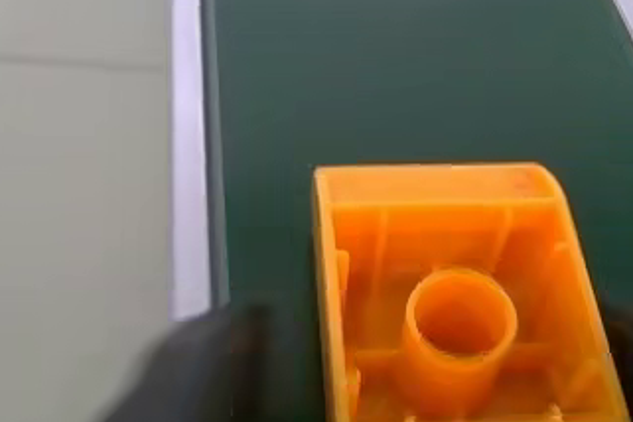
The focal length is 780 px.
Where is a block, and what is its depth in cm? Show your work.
Pixel: (478, 399)
Opposite edges: (327, 407), (621, 387)
Size in the image = sqrt((621 - 327)**2 + (407 - 387)**2) = 295 px
True size ~ 3.3 cm
Depth = focal length * true size / size in the image = 780 * 3.3 / 295 = 8.7 cm
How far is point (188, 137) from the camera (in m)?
0.124
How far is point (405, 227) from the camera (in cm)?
10.4
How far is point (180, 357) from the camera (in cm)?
8.4
